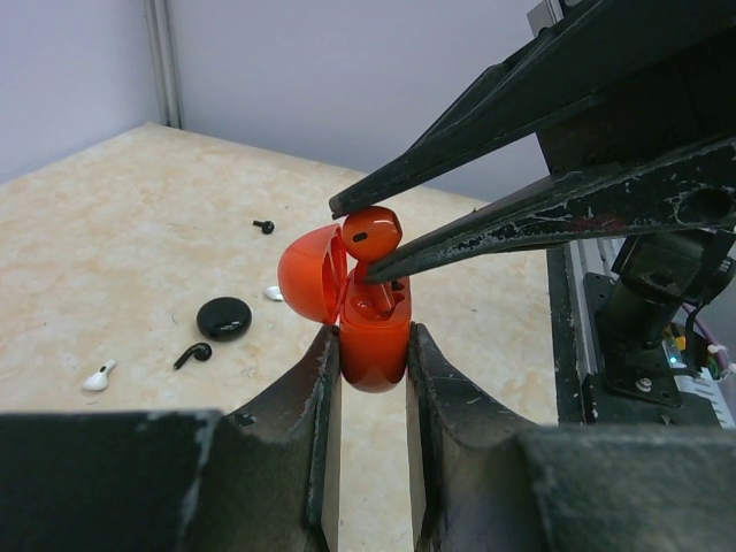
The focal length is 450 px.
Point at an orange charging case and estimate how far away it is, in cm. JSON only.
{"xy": [317, 286], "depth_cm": 11.8}
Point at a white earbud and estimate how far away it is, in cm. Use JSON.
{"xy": [98, 382], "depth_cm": 34.6}
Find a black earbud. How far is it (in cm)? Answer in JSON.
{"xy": [200, 351], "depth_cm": 38.6}
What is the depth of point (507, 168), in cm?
73.0
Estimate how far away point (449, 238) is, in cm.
11.0
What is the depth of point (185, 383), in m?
0.367
